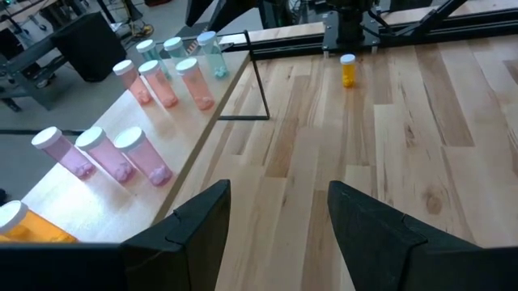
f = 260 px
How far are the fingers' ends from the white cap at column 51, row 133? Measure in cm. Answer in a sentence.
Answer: The white cap at column 51, row 133 lies roughly 27.3 centimeters from the fingertips.
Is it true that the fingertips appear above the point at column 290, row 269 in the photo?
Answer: Yes.
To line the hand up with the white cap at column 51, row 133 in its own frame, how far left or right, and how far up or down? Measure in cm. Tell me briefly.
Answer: Move 22.4 centimeters left and 2.1 centimeters down.
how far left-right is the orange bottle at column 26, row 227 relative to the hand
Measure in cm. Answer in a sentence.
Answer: The off-center distance of the orange bottle at column 26, row 227 from the gripper centerline is 19.0 centimeters left.
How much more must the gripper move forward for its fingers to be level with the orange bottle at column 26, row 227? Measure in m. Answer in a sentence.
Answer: Ignoring sideways offset, the orange bottle at column 26, row 227 is ahead of the fingertips along the gripper's axis by 0.069 meters.
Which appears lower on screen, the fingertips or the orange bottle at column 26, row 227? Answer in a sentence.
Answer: The orange bottle at column 26, row 227 is lower in the picture.
